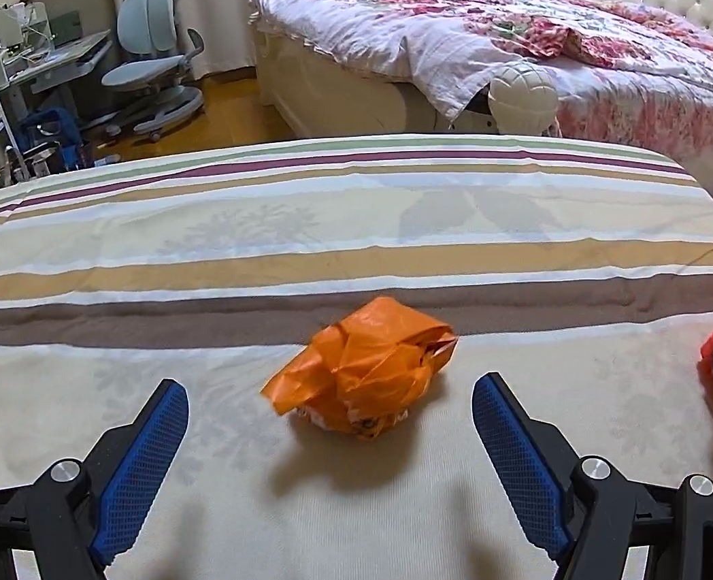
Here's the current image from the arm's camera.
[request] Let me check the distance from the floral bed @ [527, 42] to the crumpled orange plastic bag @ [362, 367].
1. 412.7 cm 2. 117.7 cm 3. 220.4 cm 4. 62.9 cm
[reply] 4. 62.9 cm
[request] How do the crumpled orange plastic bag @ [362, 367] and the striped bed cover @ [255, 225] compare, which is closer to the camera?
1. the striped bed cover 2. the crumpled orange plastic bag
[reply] 2. the crumpled orange plastic bag
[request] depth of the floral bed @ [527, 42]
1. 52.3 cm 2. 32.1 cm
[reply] 1. 52.3 cm
